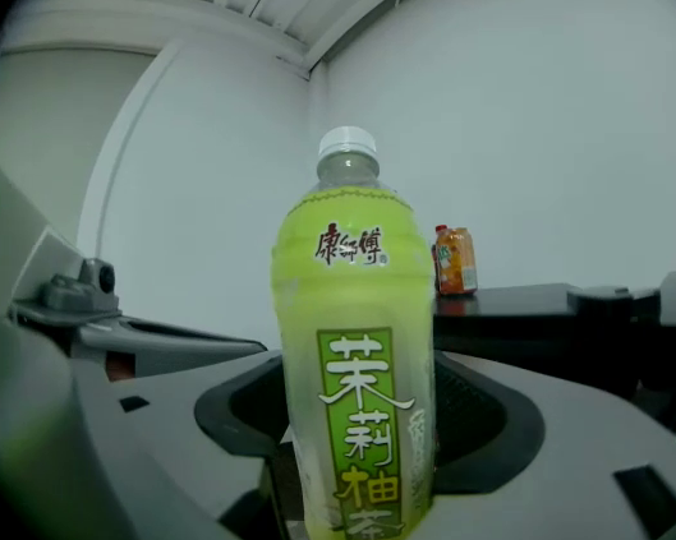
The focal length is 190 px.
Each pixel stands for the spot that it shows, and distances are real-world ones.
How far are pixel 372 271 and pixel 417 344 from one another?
3.6 centimetres

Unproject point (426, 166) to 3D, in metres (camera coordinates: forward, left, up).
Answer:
(0.543, -0.287, 0.342)

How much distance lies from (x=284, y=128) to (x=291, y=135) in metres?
0.065

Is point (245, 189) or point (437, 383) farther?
point (245, 189)

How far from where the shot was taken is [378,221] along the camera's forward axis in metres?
0.075

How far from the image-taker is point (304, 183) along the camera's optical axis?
1012 millimetres

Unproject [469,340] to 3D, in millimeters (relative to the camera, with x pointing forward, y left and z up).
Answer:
(138, -110, -62)

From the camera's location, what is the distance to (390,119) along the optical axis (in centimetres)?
64.7

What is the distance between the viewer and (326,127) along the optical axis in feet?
3.272

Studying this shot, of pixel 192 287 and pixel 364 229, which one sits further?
pixel 192 287

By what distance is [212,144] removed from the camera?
72.9cm

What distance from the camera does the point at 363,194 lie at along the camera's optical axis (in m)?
0.078

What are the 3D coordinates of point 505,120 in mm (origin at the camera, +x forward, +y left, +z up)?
(328, -460, 417)

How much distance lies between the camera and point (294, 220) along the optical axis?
8.5cm

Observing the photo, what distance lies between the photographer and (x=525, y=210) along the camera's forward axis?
0.329m

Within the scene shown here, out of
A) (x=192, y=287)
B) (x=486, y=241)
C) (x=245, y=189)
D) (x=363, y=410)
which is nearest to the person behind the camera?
(x=363, y=410)

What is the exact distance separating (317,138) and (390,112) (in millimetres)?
495

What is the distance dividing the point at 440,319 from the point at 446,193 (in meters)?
0.491

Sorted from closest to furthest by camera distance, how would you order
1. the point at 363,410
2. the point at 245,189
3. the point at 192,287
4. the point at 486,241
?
the point at 363,410 → the point at 486,241 → the point at 192,287 → the point at 245,189

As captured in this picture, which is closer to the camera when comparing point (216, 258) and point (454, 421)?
point (454, 421)

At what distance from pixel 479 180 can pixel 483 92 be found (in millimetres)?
320

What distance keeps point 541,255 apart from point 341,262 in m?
0.522

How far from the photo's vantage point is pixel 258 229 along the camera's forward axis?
84.9 centimetres
